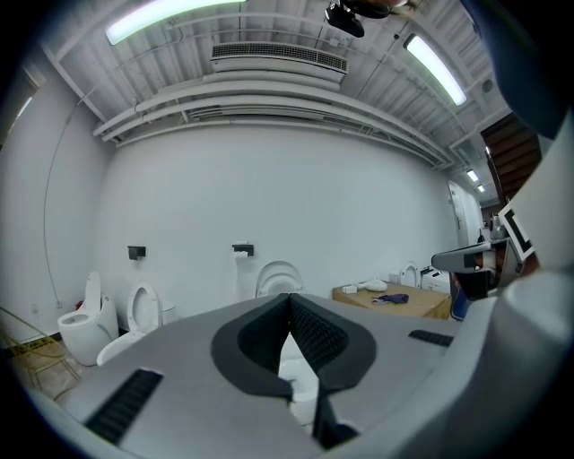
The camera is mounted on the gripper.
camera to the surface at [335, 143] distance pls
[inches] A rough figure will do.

Approximately 58 inches

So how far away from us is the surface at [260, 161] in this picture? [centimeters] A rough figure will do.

Approximately 127 centimeters

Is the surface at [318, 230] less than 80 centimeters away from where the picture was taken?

No

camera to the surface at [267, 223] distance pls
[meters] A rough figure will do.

Approximately 1.20 meters

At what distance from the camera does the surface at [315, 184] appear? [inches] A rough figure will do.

Approximately 52 inches

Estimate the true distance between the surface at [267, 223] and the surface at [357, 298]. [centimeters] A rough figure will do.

Approximately 96 centimeters

